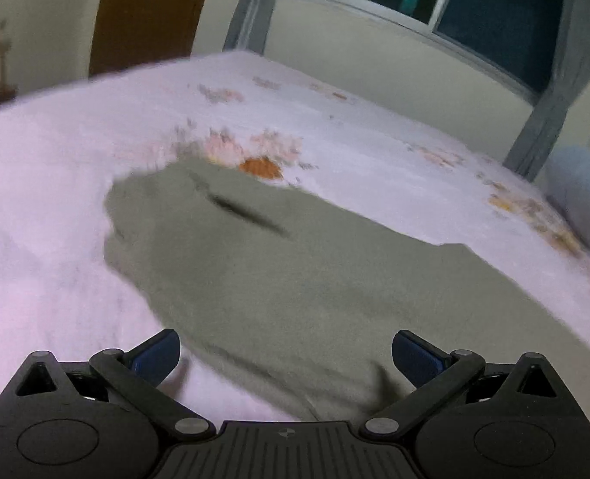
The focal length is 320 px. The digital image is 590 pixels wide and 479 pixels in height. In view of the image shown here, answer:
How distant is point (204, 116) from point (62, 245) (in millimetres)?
339

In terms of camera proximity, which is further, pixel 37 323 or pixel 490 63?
pixel 490 63

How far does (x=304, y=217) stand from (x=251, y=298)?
0.362ft

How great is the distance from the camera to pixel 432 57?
4.500 feet

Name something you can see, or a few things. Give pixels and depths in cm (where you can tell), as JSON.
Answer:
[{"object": "brown door", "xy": [148, 11], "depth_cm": 140.1}, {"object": "window", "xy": [460, 2]}, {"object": "pink floral bedsheet", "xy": [27, 197], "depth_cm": 20.5}]

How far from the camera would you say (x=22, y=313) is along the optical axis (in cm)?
13.5

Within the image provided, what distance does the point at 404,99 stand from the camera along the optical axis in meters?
1.51

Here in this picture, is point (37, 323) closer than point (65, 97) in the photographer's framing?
Yes

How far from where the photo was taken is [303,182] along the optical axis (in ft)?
1.25

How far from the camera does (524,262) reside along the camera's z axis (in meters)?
0.42

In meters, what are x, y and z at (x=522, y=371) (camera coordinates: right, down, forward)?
(0.066, 0.037, 0.071)

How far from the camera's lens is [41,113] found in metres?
0.32

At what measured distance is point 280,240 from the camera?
0.25m

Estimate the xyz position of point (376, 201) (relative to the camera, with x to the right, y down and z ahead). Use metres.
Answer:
(0.102, -0.048, 0.399)

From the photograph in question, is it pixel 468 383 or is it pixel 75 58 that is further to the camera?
pixel 75 58

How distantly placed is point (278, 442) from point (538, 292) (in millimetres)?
468

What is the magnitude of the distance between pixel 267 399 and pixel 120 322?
9.4 centimetres

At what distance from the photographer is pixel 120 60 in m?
1.58
